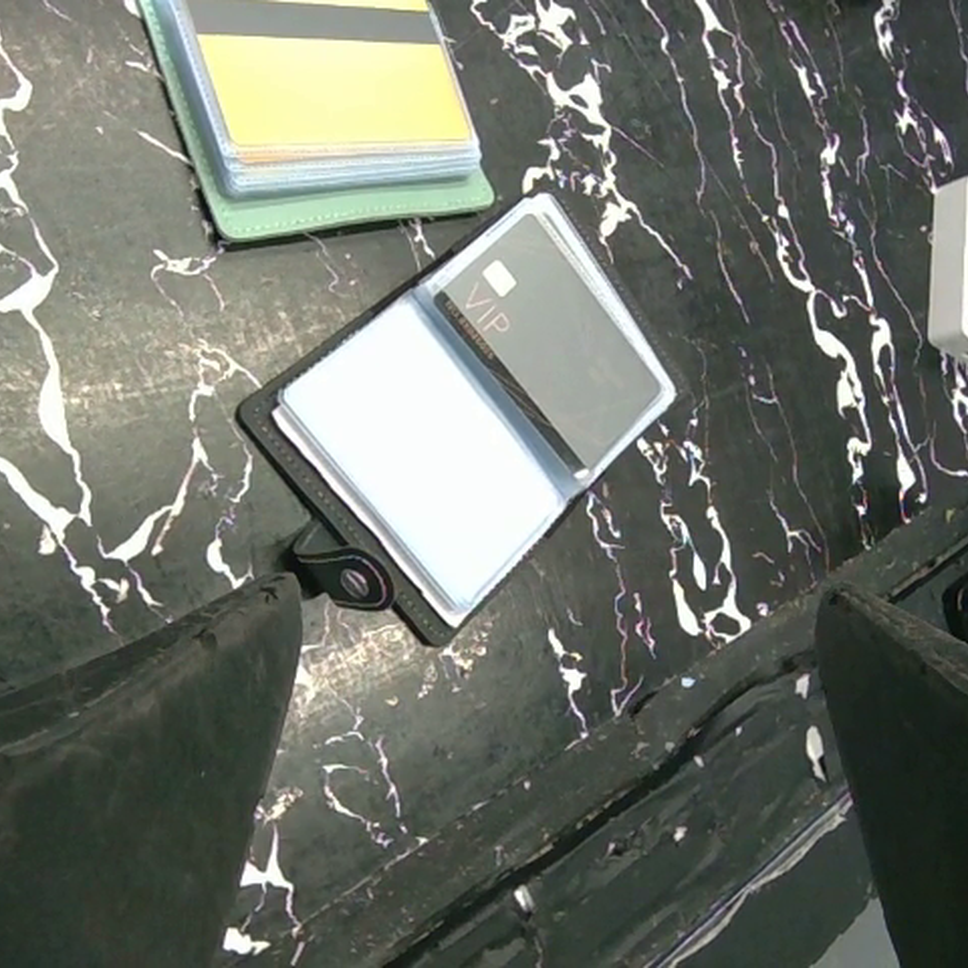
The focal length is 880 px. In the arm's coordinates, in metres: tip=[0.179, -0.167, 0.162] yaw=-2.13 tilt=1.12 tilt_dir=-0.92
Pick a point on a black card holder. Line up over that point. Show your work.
Black card holder: at (337, 555)
Going straight down, the gripper lands at: (271, 597)
Gap right in the picture ≈ 0.017 m
Gap up in the picture ≈ 0.013 m
Picture right, in the arm's axes = (cos(yaw), sin(yaw)) = (cos(-2.13), sin(-2.13)) = (-0.531, -0.848)
Picture up, in the arm's axes = (-sin(yaw), cos(yaw)) = (0.848, -0.531)
Move = gap right × picture right + gap up × picture up = 0.017 × (-0.531, -0.848) + 0.013 × (0.848, -0.531) = (0.002, -0.021) m
Target = tip + move = (0.179, -0.167) + (0.002, -0.021) = (0.181, -0.188) m
Length of the move = √(0.002² + (-0.021)²) = 0.021 m
Lined up before moving (within 0.02 m)? 0.021 ≥ 0.02, so no
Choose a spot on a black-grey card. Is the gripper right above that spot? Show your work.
Black-grey card: at (523, 307)
Going straight down, the gripper lands at: (271, 597)
Gap right in the picture ≈ 0.079 m
Gap up in the picture ≈ 0.102 m
Picture right, in the arm's axes = (cos(yaw), sin(yaw)) = (cos(-2.13), sin(-2.13)) = (-0.531, -0.848)
Picture up, in the arm's axes = (-sin(yaw), cos(yaw)) = (0.848, -0.531)
Move = gap right × picture right + gap up × picture up = 0.079 × (-0.531, -0.848) + 0.102 × (0.848, -0.531) = (0.045, -0.121) m
Target = tip + move = (0.179, -0.167) + (0.045, -0.121) = (0.224, -0.288) m
Length of the move = √(0.045² + (-0.121)²) = 0.129 m
Lined up (within 0.02 m)? 0.129 ≥ 0.02, so no
